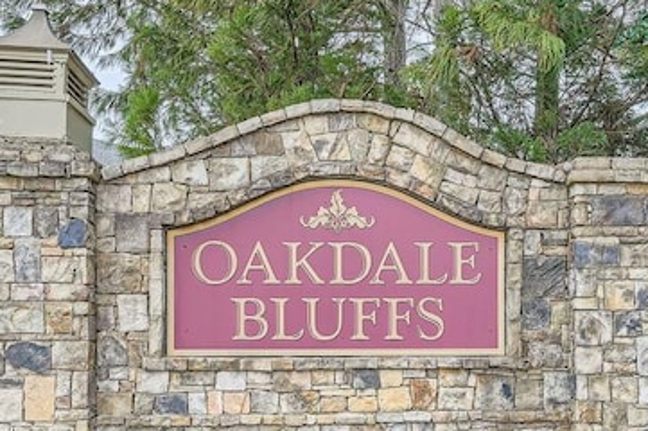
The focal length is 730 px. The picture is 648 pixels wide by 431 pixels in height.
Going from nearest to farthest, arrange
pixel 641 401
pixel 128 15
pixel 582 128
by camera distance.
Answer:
pixel 641 401 → pixel 582 128 → pixel 128 15

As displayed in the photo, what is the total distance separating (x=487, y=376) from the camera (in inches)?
167

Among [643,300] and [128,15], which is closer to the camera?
[643,300]

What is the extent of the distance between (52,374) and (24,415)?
275 millimetres

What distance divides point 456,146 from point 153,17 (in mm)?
4144

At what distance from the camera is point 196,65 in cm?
679

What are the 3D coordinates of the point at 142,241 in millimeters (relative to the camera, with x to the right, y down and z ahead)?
(-1063, 158, 4307)

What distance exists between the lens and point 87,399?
4.05 meters

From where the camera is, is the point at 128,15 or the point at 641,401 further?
the point at 128,15

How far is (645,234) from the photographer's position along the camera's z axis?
165 inches

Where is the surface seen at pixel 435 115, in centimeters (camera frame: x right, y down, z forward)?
(90, -79, 589)

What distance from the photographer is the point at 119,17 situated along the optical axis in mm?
7559

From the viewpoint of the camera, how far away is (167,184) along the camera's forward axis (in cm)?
436

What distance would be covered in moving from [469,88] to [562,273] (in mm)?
2131

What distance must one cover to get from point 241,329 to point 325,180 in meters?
1.02

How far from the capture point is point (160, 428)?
4.19 meters

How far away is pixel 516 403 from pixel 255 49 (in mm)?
3729

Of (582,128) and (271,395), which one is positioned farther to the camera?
(582,128)

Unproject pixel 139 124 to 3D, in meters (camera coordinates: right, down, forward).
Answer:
(-1.65, -0.80, 6.63)

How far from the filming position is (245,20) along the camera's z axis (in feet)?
19.7

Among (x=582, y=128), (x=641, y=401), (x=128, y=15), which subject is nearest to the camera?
(x=641, y=401)

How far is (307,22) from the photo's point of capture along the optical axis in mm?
6229

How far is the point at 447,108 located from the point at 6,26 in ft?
15.4
